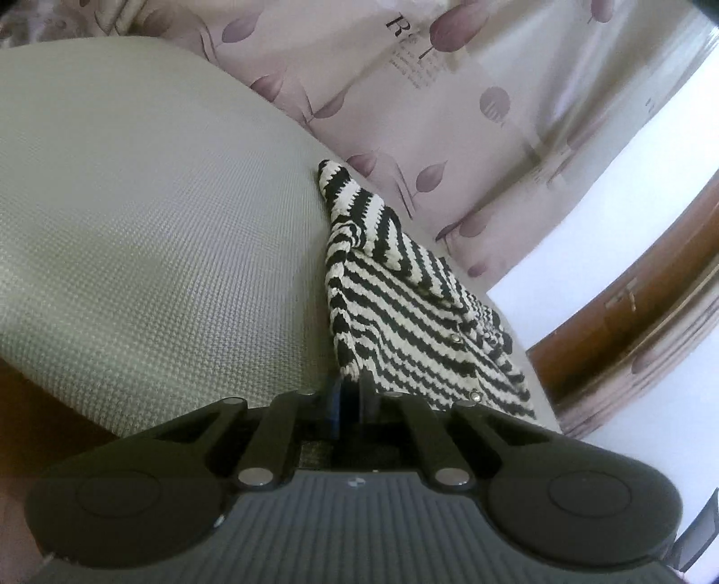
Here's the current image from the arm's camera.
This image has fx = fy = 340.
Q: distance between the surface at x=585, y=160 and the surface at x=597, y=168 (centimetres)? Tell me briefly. Just about 5.7 cm.
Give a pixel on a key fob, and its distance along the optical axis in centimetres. I don't see a key fob.
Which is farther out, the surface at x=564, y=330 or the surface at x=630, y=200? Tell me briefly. The surface at x=564, y=330, I'd say.
